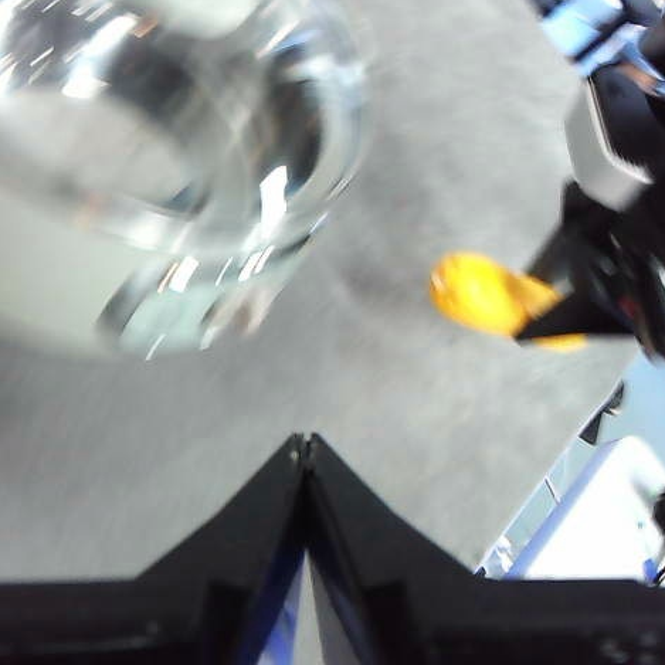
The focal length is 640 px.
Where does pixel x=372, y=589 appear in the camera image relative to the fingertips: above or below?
Below

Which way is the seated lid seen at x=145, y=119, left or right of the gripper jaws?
Left

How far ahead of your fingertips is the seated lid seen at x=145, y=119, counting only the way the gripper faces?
13.8in

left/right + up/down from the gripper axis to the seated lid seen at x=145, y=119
Left: 4.3in, then up: 1.9in

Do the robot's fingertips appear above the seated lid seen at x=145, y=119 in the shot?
No

